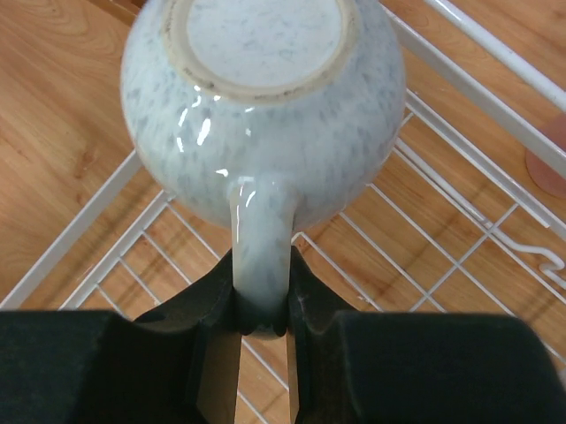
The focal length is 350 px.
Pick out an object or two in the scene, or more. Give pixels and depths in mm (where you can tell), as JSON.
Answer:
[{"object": "mug", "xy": [265, 107], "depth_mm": 86}, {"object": "rack wires", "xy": [472, 90]}]

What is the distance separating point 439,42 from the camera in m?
0.263

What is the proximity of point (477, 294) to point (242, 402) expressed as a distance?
231 mm

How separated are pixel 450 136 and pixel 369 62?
0.193 meters

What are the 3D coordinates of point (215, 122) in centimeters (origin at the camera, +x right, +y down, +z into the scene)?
(-1.7, -2.2, 8.8)

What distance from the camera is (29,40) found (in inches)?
12.57

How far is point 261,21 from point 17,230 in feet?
1.079

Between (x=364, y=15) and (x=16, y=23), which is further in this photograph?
(x=16, y=23)

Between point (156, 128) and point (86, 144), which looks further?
point (86, 144)

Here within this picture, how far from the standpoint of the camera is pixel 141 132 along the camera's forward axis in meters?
0.098

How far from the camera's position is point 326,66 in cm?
8.9

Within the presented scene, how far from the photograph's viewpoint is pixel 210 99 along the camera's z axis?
8.7 cm

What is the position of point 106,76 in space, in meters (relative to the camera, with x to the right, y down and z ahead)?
(-0.156, -0.119, 0.305)

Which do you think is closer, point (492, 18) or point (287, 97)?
point (287, 97)

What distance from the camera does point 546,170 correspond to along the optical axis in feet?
0.803

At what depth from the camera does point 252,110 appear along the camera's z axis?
0.086m

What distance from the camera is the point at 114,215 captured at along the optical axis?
297 mm

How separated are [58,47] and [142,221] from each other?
0.603 ft
